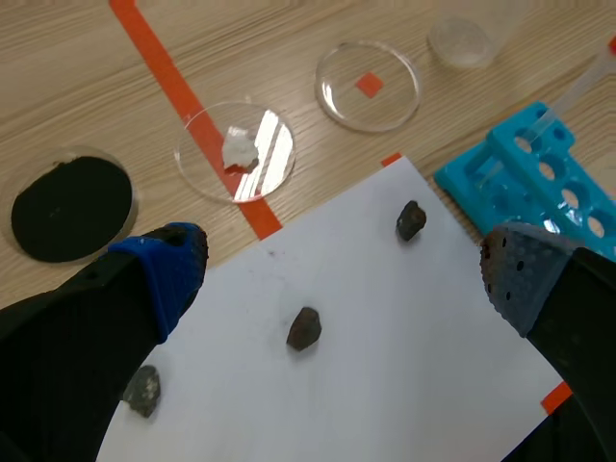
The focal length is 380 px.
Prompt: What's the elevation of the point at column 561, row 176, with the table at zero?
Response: It's 71mm up.

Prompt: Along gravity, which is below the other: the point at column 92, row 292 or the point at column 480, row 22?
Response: It's the point at column 480, row 22.

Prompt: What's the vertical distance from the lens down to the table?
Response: The camera is at 261mm.

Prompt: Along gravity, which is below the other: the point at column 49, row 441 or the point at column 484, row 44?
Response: It's the point at column 484, row 44.

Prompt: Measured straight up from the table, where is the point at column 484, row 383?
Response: It's 0mm up.

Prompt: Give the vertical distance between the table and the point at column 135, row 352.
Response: Its height is 168mm.

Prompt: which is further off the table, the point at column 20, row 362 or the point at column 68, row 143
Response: It's the point at column 20, row 362.

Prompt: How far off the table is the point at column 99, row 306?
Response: It's 184mm up.

